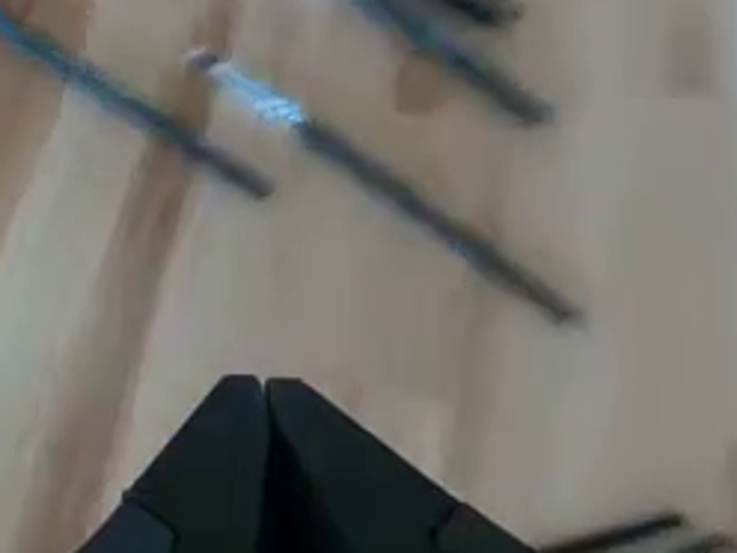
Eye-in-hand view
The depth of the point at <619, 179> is 34.6 cm.
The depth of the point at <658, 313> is 33.0 cm.
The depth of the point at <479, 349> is 29.6 cm.
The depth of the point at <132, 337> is 25.1 cm.
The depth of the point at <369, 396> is 27.5 cm.
